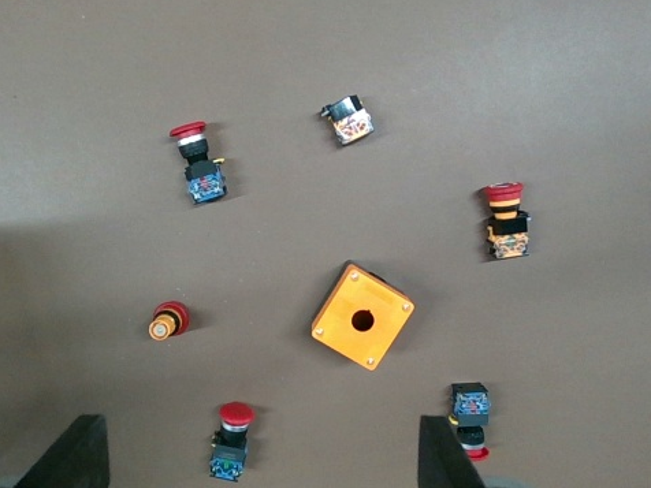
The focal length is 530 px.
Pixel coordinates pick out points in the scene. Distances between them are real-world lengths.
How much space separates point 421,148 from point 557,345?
10.30 inches

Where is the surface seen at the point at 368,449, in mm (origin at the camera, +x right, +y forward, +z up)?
(48, 594, -231)

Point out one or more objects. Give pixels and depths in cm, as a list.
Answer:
- red-capped push-button [230, 439]: 56.3 cm

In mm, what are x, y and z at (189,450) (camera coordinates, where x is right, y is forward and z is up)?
(-154, 589, -234)

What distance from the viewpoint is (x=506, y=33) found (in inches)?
21.28

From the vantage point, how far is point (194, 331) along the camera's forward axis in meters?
0.572

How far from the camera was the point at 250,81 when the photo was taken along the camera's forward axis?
540 millimetres

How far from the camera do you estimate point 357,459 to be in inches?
23.44

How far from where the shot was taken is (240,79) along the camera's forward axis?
0.539m

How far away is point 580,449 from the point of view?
600mm

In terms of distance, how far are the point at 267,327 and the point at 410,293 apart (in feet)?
0.522

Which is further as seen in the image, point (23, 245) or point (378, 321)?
point (23, 245)

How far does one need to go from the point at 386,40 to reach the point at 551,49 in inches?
6.61

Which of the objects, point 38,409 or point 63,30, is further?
point 38,409

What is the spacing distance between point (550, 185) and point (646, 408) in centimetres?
27.6

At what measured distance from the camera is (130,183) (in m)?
0.550

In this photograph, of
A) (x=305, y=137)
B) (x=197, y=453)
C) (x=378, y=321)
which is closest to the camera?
(x=378, y=321)

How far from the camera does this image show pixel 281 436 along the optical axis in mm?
589
